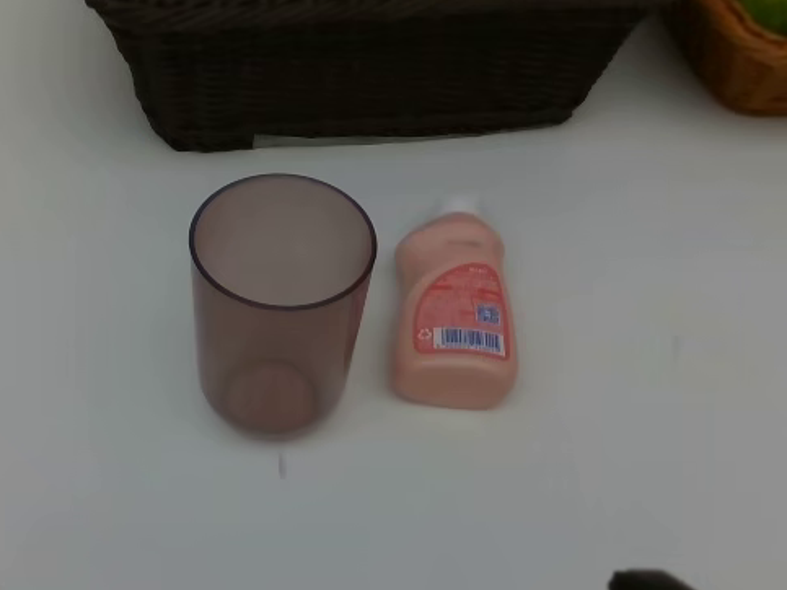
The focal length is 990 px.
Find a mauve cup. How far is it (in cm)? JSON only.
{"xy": [282, 246], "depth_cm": 37.7}
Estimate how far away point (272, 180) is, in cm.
37.6
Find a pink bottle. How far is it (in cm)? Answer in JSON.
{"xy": [455, 354], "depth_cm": 41.6}
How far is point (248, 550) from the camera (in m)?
0.39
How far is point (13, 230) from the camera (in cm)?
48.7
